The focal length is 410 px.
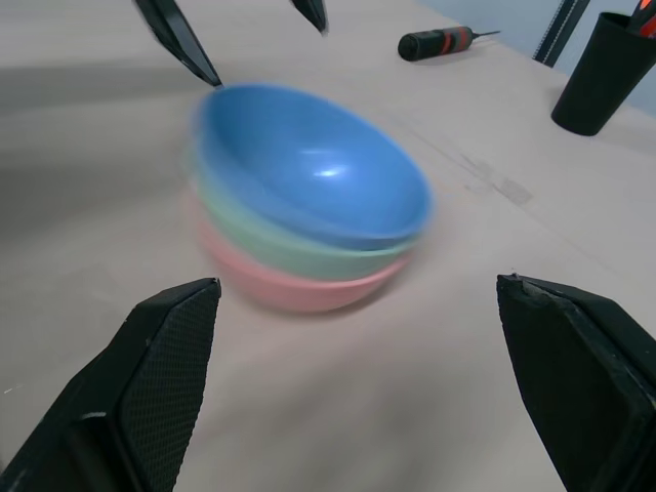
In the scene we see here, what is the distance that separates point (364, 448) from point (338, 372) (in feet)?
0.137

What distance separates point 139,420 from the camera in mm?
61

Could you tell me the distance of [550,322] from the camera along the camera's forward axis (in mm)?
75

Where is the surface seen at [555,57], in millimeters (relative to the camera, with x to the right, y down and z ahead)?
(467, -375, 803)

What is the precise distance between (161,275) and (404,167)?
0.570 ft

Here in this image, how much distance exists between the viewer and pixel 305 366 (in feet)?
0.736

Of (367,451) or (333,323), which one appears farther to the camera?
(333,323)

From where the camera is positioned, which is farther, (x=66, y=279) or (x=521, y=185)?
(x=521, y=185)

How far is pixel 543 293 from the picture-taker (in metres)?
0.081

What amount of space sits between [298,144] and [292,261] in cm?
12.1

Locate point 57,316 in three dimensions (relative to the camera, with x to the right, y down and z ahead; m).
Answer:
(-0.148, 0.040, 0.225)

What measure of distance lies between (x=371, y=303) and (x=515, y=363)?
0.568 feet

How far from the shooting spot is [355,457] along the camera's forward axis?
0.193 meters

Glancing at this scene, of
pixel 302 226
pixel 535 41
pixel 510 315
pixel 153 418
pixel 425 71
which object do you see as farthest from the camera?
pixel 535 41

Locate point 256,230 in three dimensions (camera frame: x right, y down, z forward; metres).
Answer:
(-0.031, -0.007, 0.193)

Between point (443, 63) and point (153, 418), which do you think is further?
point (443, 63)

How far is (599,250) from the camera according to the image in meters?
0.345

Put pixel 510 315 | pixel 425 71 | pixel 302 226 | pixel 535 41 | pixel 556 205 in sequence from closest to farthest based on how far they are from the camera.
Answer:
1. pixel 510 315
2. pixel 302 226
3. pixel 556 205
4. pixel 425 71
5. pixel 535 41

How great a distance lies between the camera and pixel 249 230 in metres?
0.195

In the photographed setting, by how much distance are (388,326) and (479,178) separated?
211mm

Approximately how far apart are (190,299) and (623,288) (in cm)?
35.5

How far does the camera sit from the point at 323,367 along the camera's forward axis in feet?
0.742

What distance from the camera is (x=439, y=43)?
57.1cm
